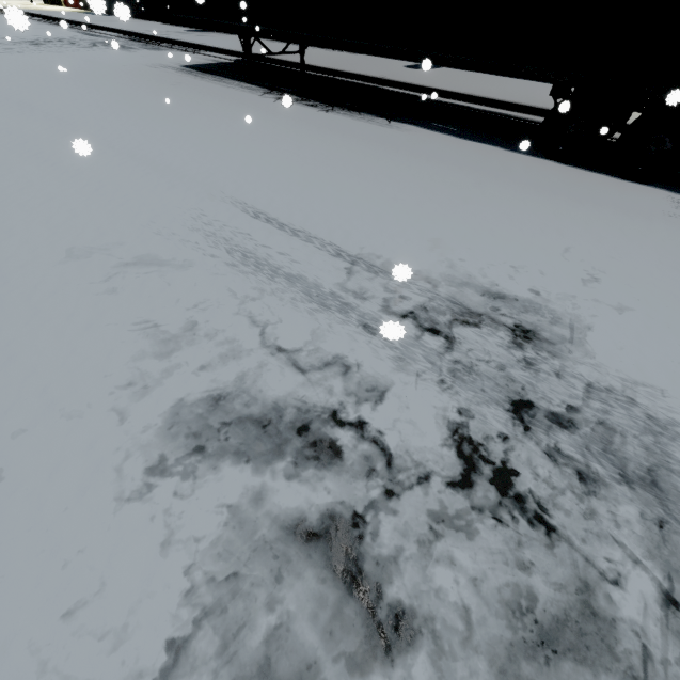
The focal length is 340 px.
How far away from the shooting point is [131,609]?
152cm

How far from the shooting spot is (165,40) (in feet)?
50.4

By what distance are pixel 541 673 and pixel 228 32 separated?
25.9 meters

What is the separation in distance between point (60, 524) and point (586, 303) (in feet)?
14.1

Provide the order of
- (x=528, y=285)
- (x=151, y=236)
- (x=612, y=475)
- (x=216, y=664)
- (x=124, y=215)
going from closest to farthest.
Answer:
(x=216, y=664) → (x=612, y=475) → (x=528, y=285) → (x=151, y=236) → (x=124, y=215)

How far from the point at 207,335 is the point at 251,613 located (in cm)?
187

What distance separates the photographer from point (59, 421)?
2153 mm

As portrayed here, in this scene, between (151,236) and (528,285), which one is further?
(151,236)

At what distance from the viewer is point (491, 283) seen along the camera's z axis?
3457 millimetres

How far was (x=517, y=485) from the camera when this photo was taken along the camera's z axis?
2.00 metres

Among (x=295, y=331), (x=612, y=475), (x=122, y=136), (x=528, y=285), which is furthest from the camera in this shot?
(x=122, y=136)

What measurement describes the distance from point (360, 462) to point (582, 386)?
71.0 inches

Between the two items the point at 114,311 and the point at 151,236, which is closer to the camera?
the point at 114,311

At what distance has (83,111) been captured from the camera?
719cm

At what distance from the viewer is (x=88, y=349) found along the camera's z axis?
2566 mm

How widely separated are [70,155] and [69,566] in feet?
20.4

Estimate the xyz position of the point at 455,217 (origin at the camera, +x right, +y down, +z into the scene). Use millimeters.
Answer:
(1520, -1615, 4500)

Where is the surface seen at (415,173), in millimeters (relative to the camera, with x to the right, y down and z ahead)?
(1238, -2715, 5577)

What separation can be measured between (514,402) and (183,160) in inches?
229

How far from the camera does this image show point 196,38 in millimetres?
15625

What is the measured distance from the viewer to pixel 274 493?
1.90m

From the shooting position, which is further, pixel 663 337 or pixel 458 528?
pixel 663 337

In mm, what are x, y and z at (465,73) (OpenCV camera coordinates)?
(4541, -9608, 12315)
